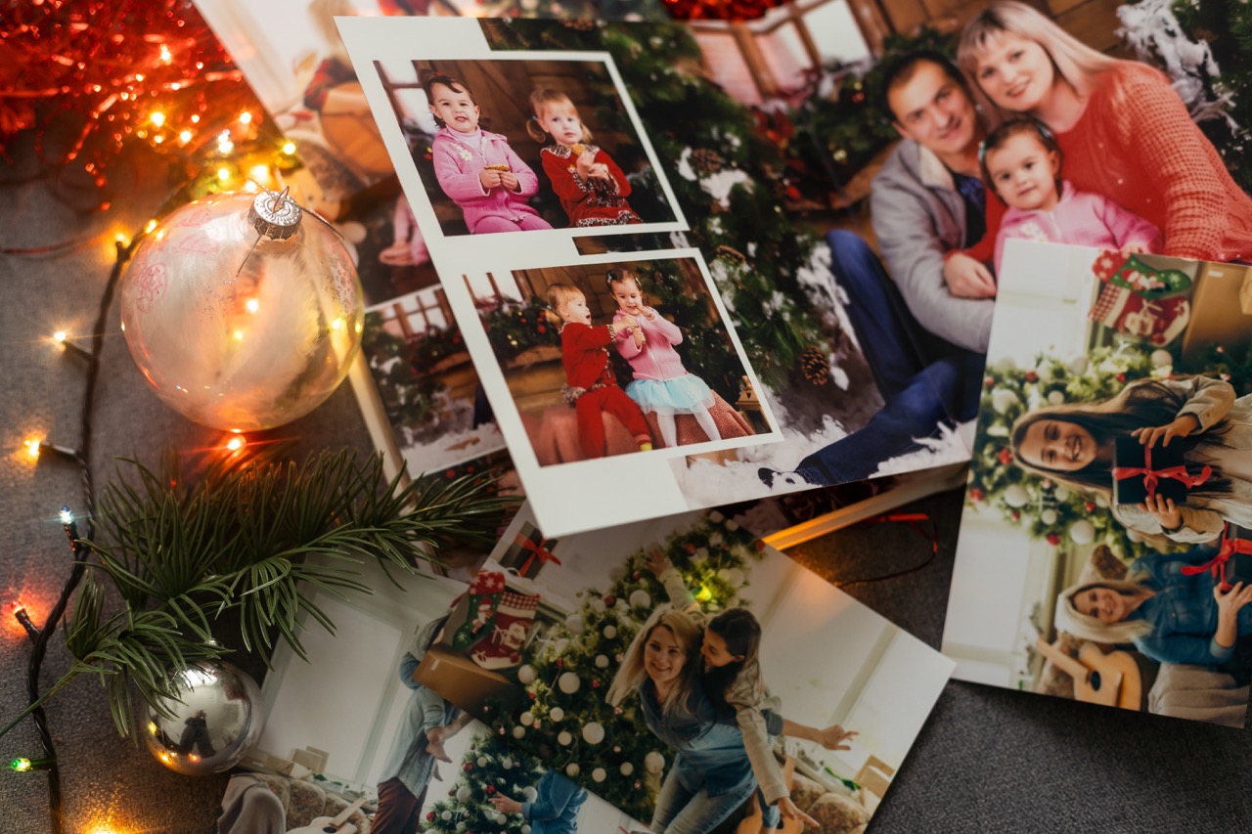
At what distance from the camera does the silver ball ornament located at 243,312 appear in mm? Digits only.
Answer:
412
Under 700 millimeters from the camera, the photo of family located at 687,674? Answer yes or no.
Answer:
Yes.
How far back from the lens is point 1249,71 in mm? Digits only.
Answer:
480
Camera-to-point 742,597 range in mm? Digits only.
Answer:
464
